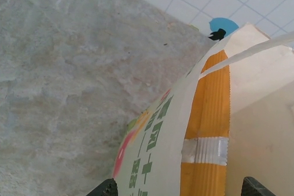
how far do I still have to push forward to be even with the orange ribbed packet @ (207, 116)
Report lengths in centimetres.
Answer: 4.7
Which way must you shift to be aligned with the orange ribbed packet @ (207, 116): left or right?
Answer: right
